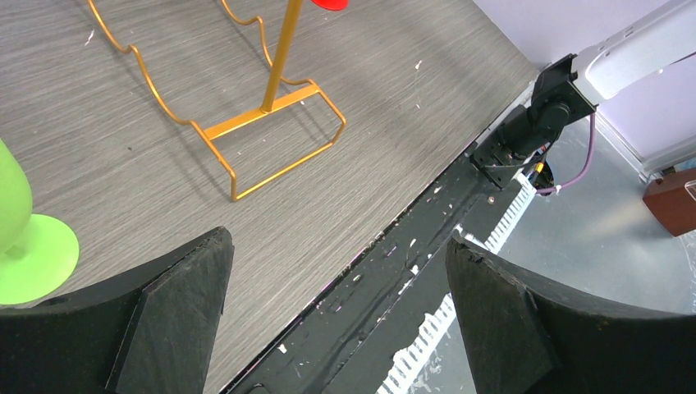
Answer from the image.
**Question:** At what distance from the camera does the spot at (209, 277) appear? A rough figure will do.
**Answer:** I'd estimate 12 cm.

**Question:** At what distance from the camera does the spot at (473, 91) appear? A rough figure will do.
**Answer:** I'd estimate 61 cm.

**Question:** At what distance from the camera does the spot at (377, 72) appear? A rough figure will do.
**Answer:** I'd estimate 54 cm.

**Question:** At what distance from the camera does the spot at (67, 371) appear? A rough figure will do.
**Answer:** I'd estimate 6 cm.

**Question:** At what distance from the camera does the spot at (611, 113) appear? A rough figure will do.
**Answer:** I'd estimate 73 cm.

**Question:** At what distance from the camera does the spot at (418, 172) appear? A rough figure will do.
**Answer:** I'd estimate 49 cm.

